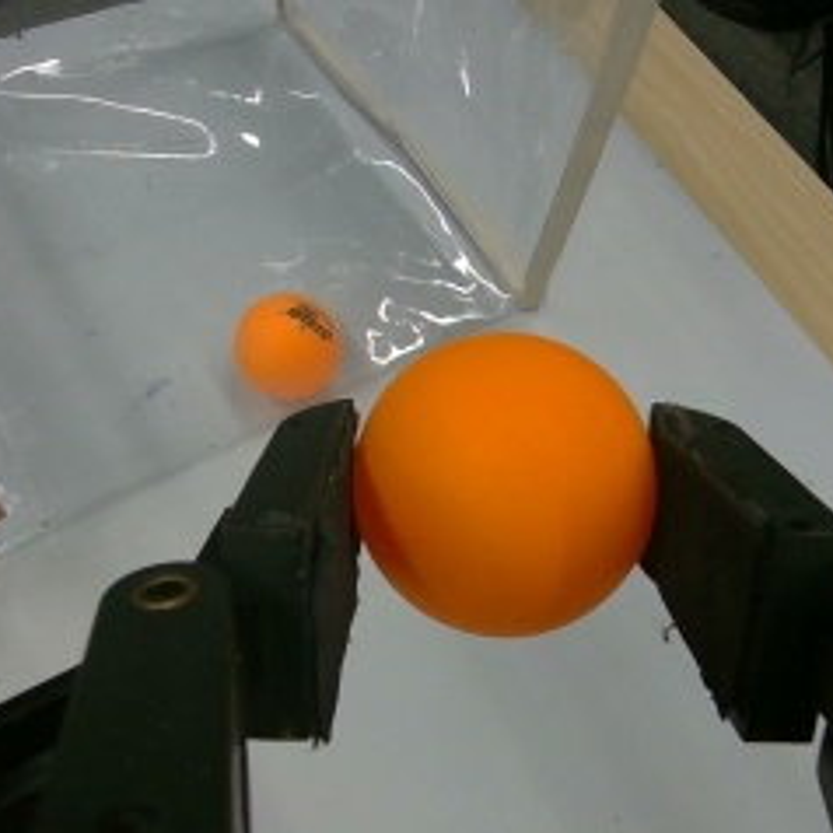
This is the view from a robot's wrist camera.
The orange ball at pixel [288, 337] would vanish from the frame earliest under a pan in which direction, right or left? Right
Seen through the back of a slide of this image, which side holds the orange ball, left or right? Right
